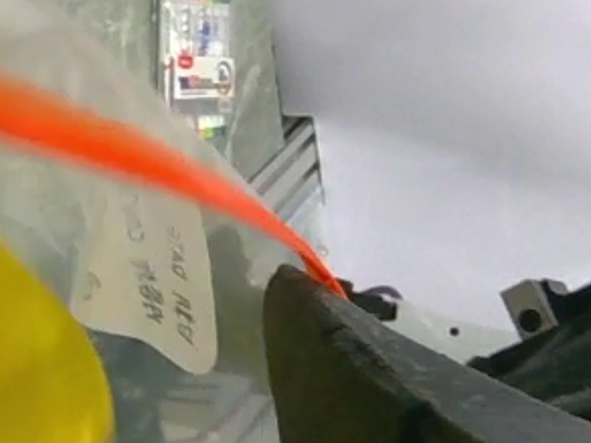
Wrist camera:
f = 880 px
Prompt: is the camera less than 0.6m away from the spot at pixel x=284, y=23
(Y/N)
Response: N

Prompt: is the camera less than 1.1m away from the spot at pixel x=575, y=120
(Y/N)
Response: Y

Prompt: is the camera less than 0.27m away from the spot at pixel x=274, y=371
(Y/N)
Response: Y

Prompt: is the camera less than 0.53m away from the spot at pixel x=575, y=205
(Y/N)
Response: N

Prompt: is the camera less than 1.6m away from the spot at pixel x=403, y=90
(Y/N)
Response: Y

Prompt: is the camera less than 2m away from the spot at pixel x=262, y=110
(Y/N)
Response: Y

